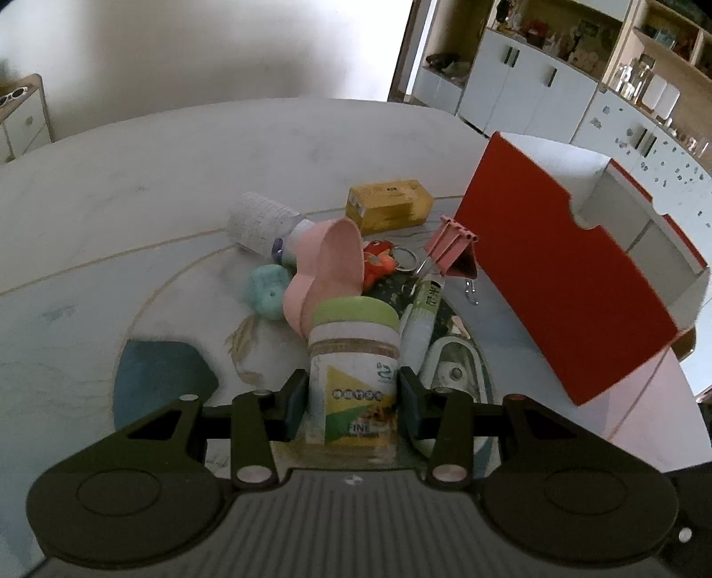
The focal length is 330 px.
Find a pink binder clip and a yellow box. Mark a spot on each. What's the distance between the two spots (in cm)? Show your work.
Pink binder clip: at (454, 247), depth ≈ 20.3 cm
Yellow box: at (390, 209), depth ≈ 24.8 cm
Gap across the image ≈ 5.1 cm
Depth gap = 24.8 − 20.3 = 4.5 cm
Distance = √(gap across the image² + depth gap²) = √(5.1² + 4.5²) = 6.8 cm
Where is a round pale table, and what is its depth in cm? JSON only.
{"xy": [134, 200], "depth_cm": 23.1}
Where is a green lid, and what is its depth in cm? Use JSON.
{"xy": [356, 312], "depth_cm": 13.2}
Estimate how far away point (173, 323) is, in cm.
17.6
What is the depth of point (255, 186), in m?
0.27
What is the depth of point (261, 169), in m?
0.29
